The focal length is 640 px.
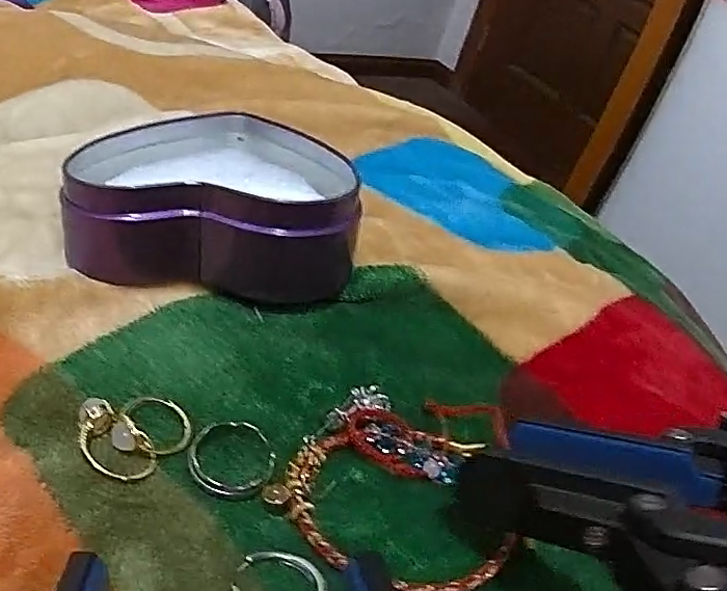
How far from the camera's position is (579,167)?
4.173ft

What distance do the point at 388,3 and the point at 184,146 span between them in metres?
2.02

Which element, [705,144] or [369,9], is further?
[369,9]

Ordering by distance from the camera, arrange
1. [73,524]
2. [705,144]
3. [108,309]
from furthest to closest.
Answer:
[705,144] > [108,309] > [73,524]

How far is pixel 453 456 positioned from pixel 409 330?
0.05 meters

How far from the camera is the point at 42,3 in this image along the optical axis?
62.4 cm

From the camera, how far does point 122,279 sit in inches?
7.83

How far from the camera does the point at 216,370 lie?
180mm

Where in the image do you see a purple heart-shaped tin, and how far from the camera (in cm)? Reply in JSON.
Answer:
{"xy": [212, 214], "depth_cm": 19.5}

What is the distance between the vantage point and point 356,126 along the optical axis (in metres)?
0.34

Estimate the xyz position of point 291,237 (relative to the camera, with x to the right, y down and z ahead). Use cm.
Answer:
(-2.1, -1.8, 19.3)

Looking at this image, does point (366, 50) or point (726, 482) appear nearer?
point (726, 482)

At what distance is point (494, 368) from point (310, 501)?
0.09 m

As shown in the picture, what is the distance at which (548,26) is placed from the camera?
1932mm

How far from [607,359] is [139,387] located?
0.556 feet

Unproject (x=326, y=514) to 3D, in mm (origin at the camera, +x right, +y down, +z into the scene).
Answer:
(-8, 54, 151)

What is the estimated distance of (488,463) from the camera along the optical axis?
141mm

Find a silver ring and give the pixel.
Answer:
(227, 458)

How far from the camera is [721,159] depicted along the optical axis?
105.5 centimetres
